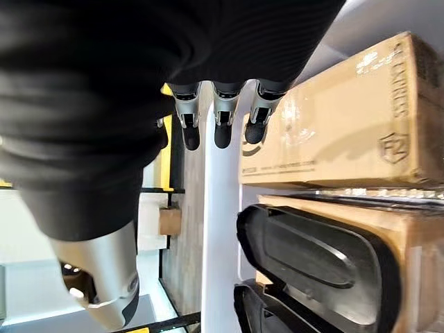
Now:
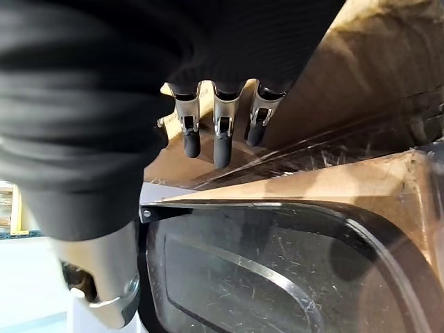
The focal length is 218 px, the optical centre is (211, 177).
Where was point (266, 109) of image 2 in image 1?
on the gripper
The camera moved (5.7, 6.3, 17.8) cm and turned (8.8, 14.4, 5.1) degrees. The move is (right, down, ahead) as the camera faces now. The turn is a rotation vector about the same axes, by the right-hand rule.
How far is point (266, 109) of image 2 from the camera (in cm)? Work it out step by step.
Same point in image 1: it moves with the camera, so can't triangulate
Estimated depth ≈ 11.7 cm
